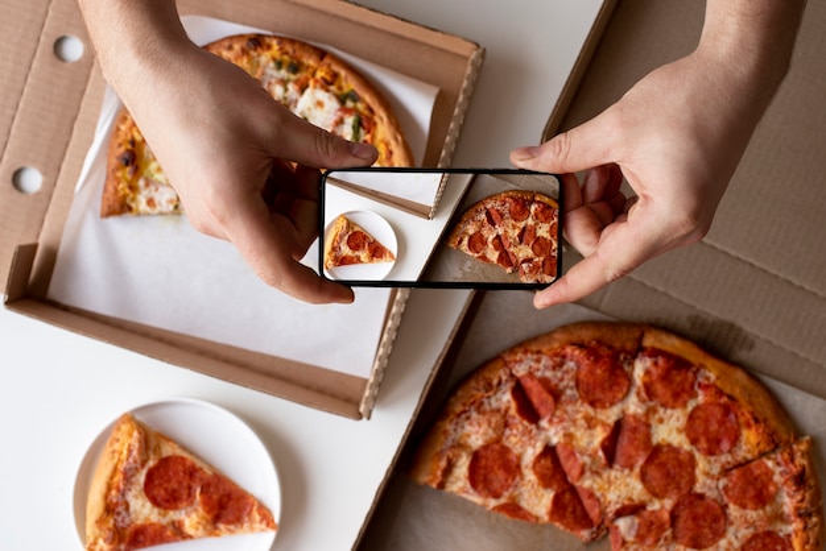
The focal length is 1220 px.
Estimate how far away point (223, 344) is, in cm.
93.5
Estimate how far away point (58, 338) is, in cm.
95.5
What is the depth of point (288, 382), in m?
0.926
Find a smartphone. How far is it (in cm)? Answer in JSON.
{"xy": [440, 228], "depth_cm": 74.8}
